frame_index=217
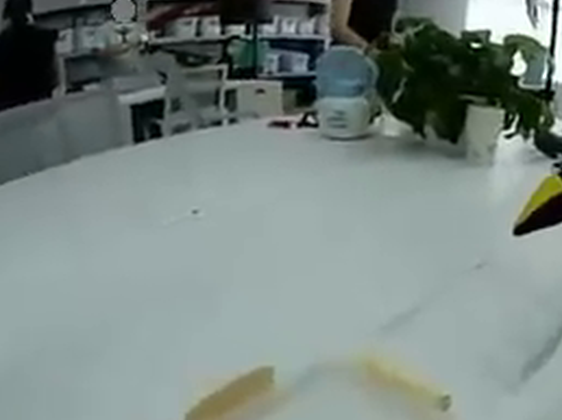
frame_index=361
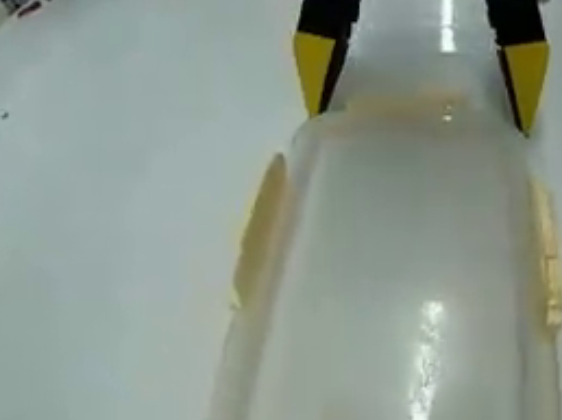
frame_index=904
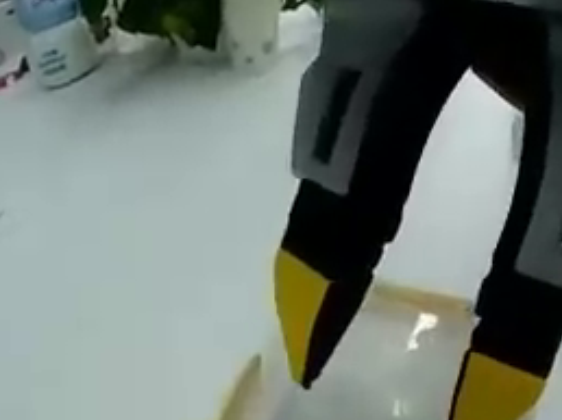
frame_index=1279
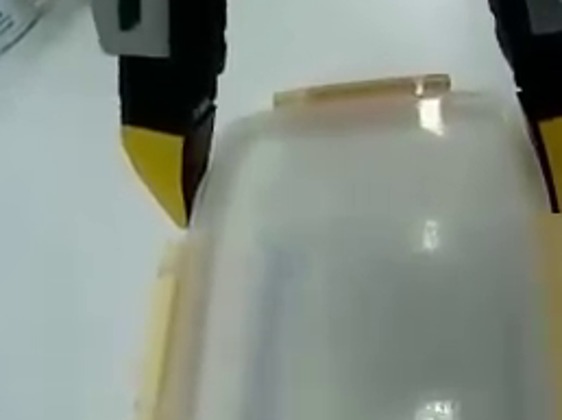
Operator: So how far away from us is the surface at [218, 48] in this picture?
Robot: 5.0 in.
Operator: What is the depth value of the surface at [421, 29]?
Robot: 11.5 in.
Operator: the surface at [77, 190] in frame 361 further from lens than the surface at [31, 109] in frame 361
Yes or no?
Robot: No.
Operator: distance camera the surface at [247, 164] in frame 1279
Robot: 7.1 in.
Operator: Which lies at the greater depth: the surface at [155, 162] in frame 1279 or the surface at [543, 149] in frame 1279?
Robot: The surface at [155, 162] in frame 1279.
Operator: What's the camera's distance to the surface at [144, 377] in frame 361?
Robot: 6.5 in.
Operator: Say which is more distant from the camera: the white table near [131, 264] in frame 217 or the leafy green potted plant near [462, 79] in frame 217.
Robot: The leafy green potted plant.
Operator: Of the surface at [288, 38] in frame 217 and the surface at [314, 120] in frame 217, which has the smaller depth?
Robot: The surface at [314, 120] in frame 217.
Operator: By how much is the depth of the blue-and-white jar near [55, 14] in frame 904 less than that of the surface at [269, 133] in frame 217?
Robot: 20.6 in.
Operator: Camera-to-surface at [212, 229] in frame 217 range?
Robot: 21.1 in.
